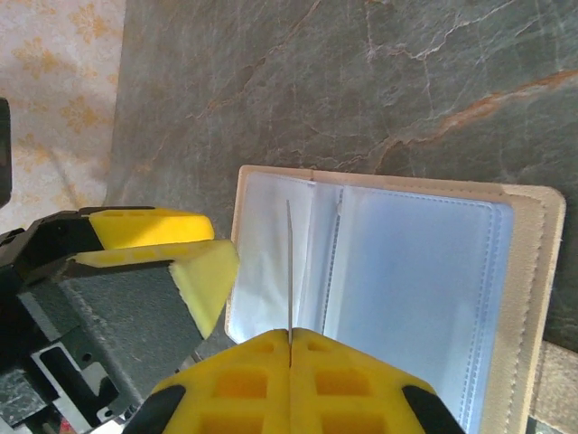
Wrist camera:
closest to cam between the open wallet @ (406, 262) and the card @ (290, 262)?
the open wallet
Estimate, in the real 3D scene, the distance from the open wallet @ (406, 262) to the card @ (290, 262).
5.9 cm
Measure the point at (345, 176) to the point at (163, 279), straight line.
8.4 cm
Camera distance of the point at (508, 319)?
9.7 cm
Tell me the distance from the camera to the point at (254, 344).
8.1 cm
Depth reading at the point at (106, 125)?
59.5 cm
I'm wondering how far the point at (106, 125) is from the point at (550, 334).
65.8 cm
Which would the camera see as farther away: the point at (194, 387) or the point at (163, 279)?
the point at (163, 279)
